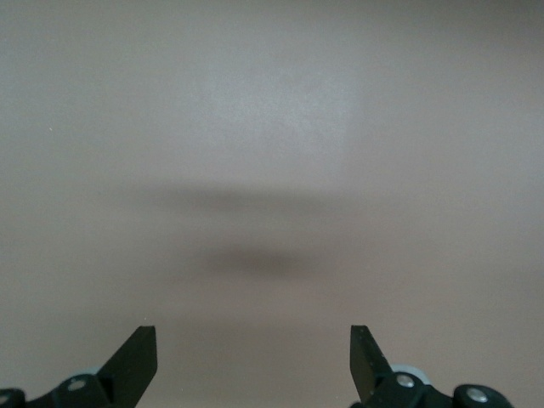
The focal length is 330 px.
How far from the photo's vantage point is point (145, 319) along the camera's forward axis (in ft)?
1.557

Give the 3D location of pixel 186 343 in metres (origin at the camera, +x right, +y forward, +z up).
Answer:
(-0.130, 0.483, -0.200)

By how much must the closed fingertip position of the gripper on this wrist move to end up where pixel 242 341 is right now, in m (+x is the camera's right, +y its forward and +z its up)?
(-0.037, 0.320, -0.135)

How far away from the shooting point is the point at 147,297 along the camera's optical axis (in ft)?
1.539

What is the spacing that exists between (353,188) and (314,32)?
0.206 m

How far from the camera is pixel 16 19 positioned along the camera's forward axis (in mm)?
401

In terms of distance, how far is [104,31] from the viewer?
16.01 inches

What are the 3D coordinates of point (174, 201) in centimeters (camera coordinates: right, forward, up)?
(-13.6, 44.7, 0.8)

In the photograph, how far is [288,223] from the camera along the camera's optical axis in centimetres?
45.6

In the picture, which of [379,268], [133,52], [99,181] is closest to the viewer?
[133,52]

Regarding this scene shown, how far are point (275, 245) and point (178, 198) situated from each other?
0.486 ft

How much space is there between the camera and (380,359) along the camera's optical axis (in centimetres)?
11.7

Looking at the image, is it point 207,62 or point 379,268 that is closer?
point 207,62

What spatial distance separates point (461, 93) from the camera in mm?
432

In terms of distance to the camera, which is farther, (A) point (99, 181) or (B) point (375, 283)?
(B) point (375, 283)

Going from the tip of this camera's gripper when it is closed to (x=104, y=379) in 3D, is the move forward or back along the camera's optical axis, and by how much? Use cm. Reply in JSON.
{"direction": "back", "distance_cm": 5.1}

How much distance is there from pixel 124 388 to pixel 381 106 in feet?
1.375

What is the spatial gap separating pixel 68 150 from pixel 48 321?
0.822 ft

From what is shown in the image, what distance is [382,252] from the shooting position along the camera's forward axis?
0.467 meters

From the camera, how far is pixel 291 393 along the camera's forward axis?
502 millimetres

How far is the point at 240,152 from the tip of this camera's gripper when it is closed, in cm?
30.7

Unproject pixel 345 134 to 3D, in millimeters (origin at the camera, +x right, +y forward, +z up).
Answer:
(94, 438, 97)

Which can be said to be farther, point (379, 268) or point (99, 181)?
point (379, 268)

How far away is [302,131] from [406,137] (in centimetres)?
14.1

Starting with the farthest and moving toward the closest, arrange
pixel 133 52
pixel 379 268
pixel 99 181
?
1. pixel 379 268
2. pixel 99 181
3. pixel 133 52

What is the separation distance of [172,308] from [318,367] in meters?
0.234

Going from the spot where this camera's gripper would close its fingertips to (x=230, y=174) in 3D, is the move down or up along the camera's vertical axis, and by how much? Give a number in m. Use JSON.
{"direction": "up", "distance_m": 0.107}
